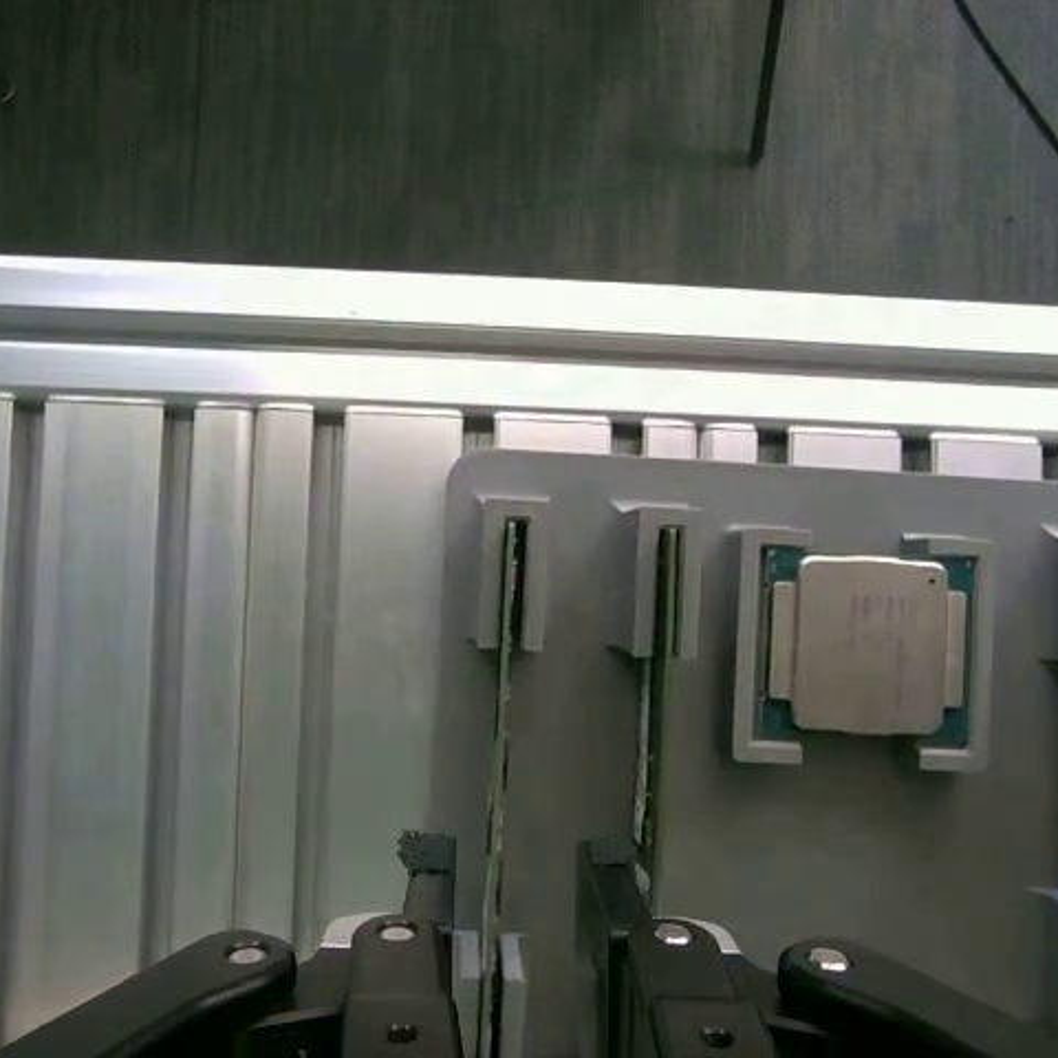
Query: In the real world, how wide is the square silver processor (inches)?
Result: 1.5 inches
Query: What is the distance between the camera and the square silver processor (inches)?
Result: 8.3 inches
